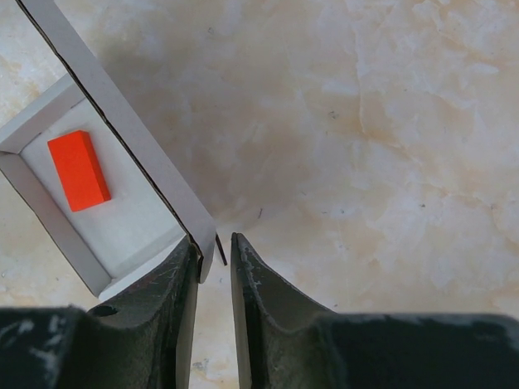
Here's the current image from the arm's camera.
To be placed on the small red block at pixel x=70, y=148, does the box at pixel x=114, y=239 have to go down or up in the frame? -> Up.
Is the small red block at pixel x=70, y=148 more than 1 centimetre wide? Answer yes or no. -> Yes.
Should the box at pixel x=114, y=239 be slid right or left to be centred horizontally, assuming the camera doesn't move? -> Right.
